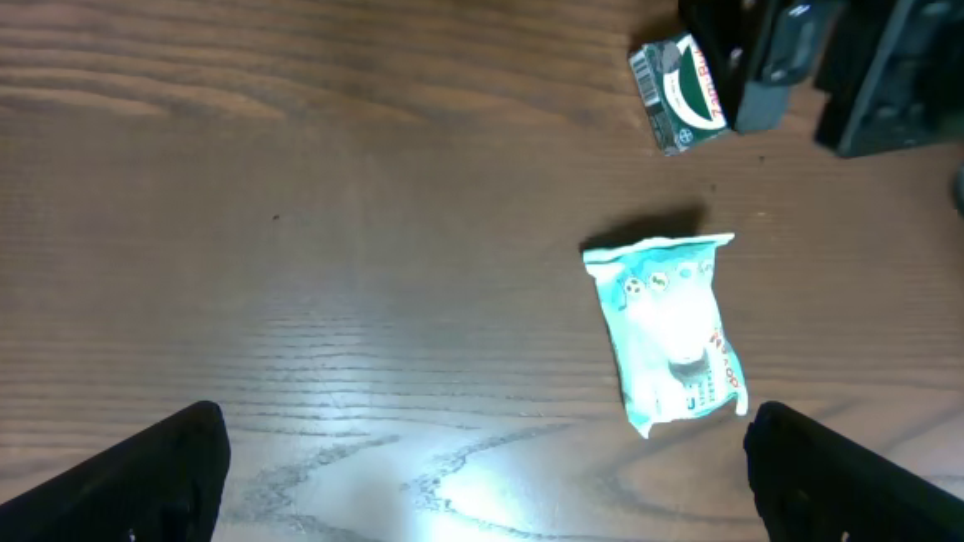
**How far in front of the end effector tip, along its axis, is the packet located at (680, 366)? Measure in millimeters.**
184 mm

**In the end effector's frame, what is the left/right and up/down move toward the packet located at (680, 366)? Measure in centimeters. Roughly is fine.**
right by 12 cm, down by 13 cm

